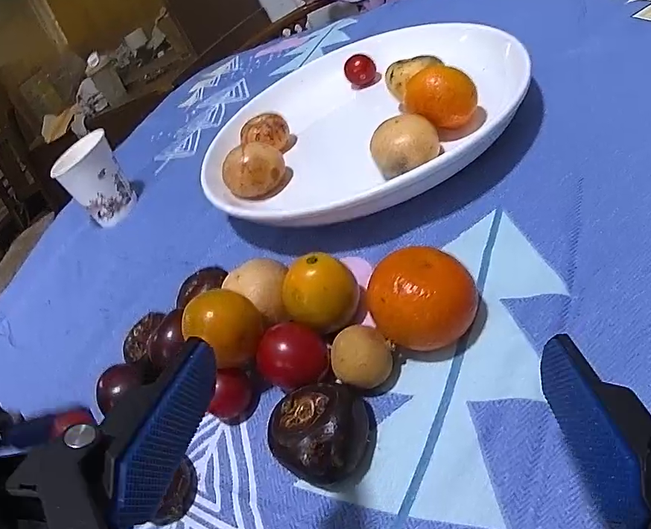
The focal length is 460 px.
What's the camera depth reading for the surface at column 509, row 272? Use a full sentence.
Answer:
The camera depth at the surface at column 509, row 272 is 20.4 cm.
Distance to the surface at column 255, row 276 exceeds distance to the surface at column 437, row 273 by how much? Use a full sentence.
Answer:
Relative to the surface at column 437, row 273, the surface at column 255, row 276 is further back by 5.7 cm.
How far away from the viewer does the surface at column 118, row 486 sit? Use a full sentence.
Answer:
The z-distance from the camera to the surface at column 118, row 486 is 7.0 cm.
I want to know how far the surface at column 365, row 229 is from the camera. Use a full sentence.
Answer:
The distance from the camera to the surface at column 365, row 229 comes out to 26.9 cm.
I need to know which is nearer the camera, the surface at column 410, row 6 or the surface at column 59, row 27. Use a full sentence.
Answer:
Depth-wise, of the surface at column 410, row 6 and the surface at column 59, row 27, the nearer is the surface at column 410, row 6.
